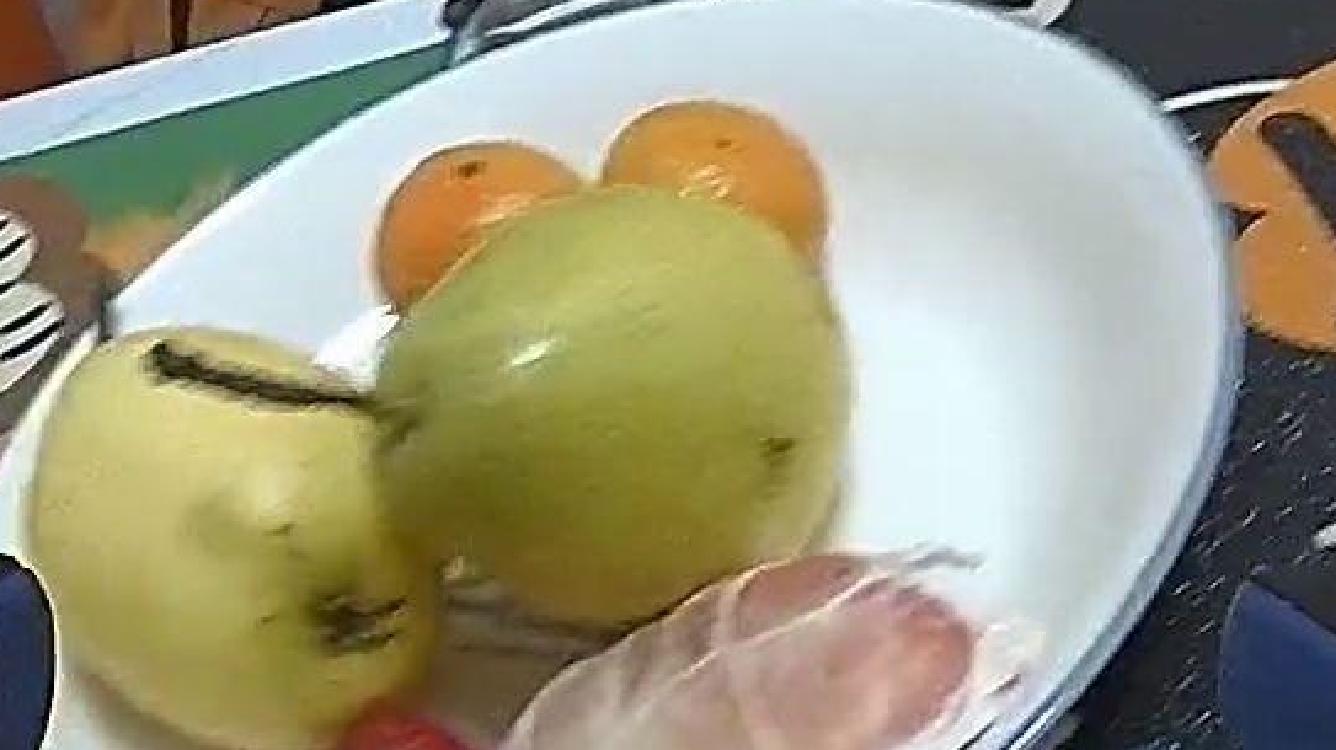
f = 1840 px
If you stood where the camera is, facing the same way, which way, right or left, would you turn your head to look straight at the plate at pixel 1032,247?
Right

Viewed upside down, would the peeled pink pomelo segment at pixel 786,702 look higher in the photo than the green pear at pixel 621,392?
Yes

